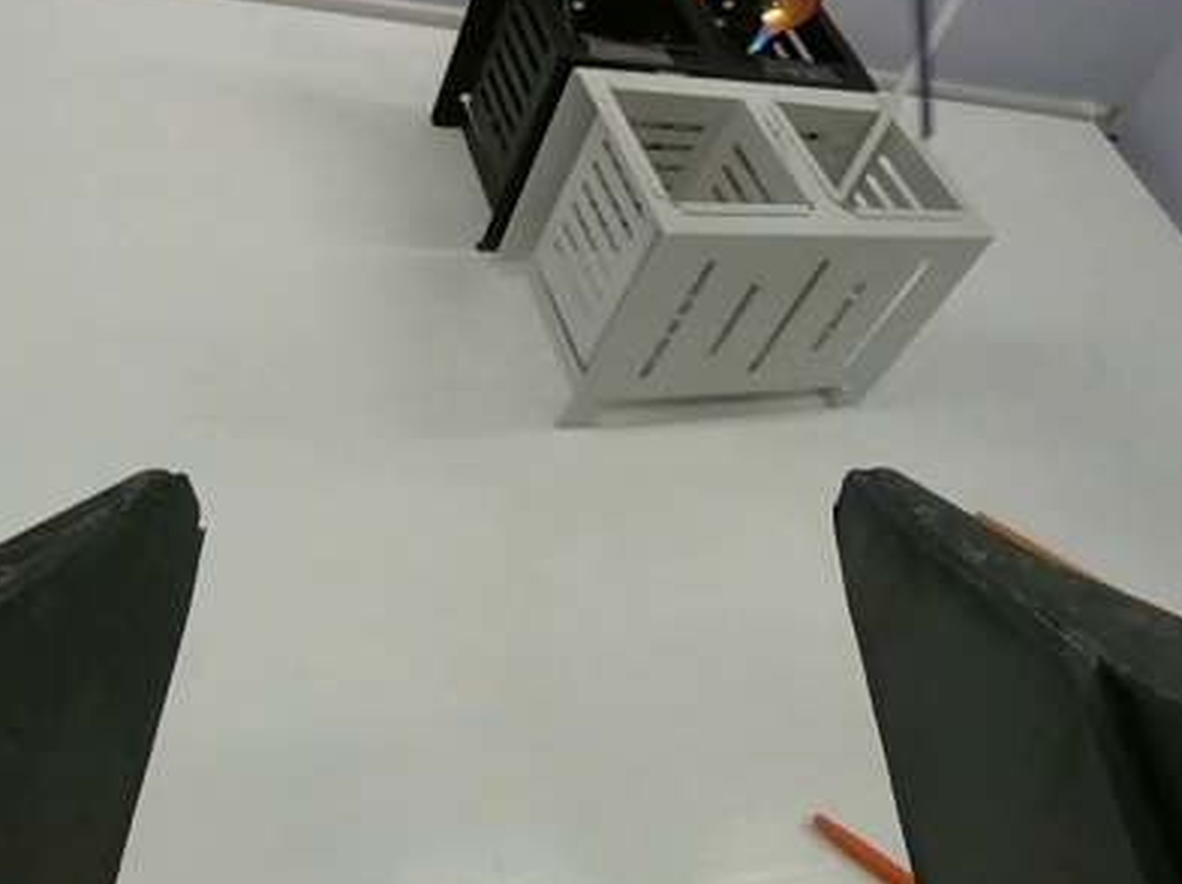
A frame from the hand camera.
Input: Give me the longest visible dimension of the white holder. Roughly is fine. Tell me briefly.
Output: Around 24 centimetres long.
Input: teleop here, will the white holder fit between the pads at 30 centimetres open?
Output: Yep.
